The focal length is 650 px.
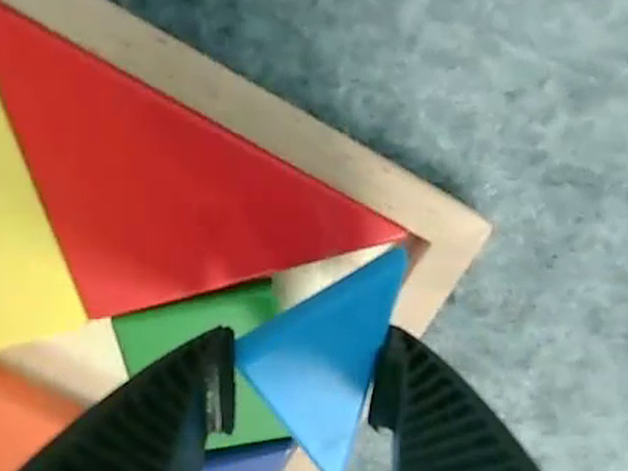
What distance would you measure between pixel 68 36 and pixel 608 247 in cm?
11.6

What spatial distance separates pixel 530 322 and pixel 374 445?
0.150 feet

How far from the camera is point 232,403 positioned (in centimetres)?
11.5

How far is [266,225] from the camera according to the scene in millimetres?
128

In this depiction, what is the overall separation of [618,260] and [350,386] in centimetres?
6.7

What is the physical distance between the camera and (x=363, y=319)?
0.381 ft

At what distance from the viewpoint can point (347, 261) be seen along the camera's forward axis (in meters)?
0.138

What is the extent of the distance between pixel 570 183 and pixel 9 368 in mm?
128

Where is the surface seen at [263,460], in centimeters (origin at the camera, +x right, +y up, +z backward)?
(-1.1, -5.0, -14.5)

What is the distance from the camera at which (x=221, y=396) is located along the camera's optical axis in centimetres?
11.3

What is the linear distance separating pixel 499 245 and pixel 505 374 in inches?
1.21

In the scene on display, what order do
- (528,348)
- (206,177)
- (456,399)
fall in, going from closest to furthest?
(456,399) → (206,177) → (528,348)

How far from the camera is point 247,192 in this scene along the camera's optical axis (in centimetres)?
12.6

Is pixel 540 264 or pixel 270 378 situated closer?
pixel 270 378

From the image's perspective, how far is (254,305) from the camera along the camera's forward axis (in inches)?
5.27

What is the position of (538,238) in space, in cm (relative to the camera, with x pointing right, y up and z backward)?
(4.7, -0.1, -14.1)

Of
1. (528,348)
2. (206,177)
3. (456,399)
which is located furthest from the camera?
(528,348)

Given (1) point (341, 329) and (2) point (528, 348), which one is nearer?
(1) point (341, 329)

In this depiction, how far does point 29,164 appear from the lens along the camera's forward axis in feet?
0.407

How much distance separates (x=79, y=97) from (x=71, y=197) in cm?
2.0

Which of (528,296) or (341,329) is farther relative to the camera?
(528,296)

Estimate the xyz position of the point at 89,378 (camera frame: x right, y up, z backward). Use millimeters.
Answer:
(-51, -33, -146)

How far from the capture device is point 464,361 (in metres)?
0.149
